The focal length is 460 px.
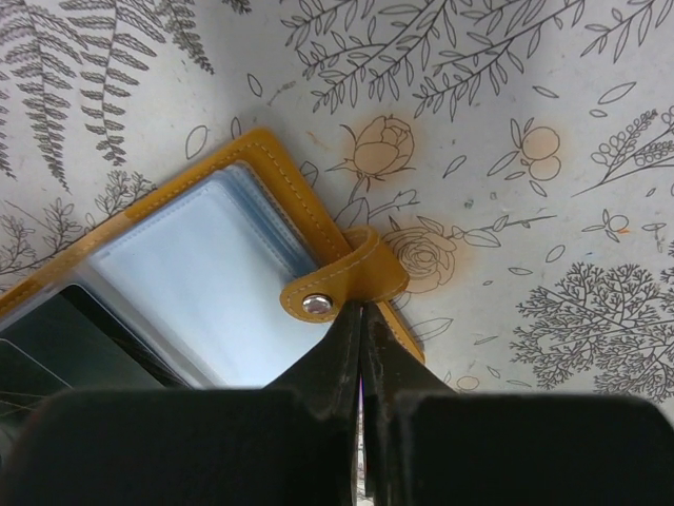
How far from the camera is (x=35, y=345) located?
0.16 metres

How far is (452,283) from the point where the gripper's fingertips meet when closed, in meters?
0.03

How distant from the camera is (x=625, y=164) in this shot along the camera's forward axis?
0.12 m

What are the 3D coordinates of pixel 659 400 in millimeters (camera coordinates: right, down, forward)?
(126, 57, 168)

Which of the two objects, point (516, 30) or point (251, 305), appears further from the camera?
point (251, 305)

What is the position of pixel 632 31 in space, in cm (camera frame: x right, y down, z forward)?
(7.2, -5.4, 10.7)

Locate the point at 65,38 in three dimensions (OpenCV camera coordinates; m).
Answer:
(-0.074, -0.058, 0.128)

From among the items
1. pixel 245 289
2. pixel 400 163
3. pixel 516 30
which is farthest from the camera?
pixel 245 289

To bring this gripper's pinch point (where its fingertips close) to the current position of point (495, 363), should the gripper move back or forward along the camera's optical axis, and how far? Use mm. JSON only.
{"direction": "forward", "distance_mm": 20}

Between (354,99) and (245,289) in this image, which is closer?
(354,99)

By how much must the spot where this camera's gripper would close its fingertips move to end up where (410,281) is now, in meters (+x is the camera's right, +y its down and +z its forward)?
(0.017, -0.010, 0.006)

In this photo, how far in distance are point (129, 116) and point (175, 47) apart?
0.03 meters

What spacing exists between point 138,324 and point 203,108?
0.08 meters

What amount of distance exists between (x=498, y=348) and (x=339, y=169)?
0.292 ft

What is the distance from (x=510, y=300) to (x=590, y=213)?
3.9 centimetres

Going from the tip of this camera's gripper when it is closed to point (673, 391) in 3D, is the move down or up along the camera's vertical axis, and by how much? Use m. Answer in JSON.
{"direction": "down", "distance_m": 0.033}

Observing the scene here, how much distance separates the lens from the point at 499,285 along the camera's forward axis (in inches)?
5.92

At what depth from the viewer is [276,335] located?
163 millimetres

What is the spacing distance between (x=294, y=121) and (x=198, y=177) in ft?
0.12

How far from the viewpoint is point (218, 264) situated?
0.15 m

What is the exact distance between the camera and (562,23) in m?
0.11

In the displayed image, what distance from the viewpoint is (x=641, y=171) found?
0.12 metres

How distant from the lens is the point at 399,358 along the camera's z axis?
0.10m

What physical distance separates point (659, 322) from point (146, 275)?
0.17 meters

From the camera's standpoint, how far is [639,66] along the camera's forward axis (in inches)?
4.35

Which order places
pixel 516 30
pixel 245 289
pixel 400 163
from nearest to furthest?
1. pixel 516 30
2. pixel 400 163
3. pixel 245 289

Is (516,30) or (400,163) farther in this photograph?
(400,163)
